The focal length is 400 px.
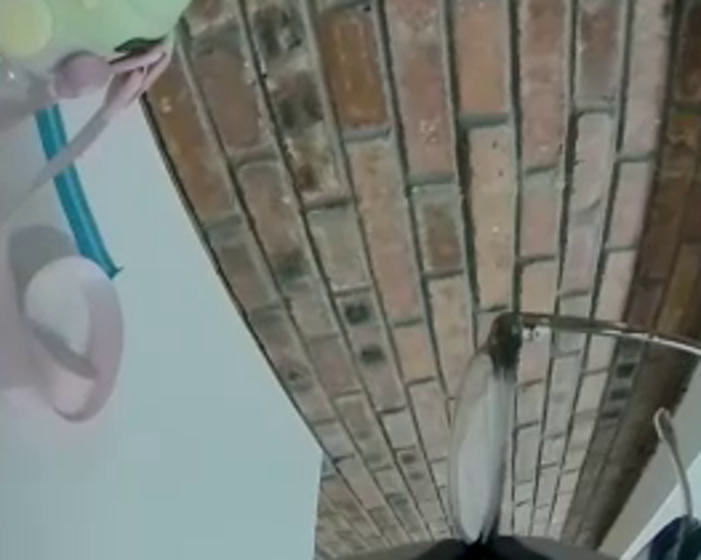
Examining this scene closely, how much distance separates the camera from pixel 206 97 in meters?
0.389

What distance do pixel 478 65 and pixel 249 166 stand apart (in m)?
0.241

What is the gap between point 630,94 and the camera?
0.339 m

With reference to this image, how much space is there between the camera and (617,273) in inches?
18.09

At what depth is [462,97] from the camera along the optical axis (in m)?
0.368

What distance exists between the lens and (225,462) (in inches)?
17.03

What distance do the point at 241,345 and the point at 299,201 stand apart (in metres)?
0.198

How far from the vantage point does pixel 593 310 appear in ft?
1.635

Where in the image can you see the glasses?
[481, 425]

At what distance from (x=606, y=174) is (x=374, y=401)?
464 millimetres

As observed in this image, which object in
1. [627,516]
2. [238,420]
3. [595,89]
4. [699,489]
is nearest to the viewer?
[595,89]

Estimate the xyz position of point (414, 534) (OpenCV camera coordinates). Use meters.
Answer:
(0.138, 0.675, 0.935)

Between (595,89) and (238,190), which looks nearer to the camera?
(595,89)

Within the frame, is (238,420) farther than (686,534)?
Yes

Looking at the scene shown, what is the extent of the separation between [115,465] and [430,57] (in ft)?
1.410

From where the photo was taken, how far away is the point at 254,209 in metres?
0.451

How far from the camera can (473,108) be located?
1.220ft

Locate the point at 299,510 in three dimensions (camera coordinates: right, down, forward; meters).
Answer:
(-0.093, 0.342, 0.564)
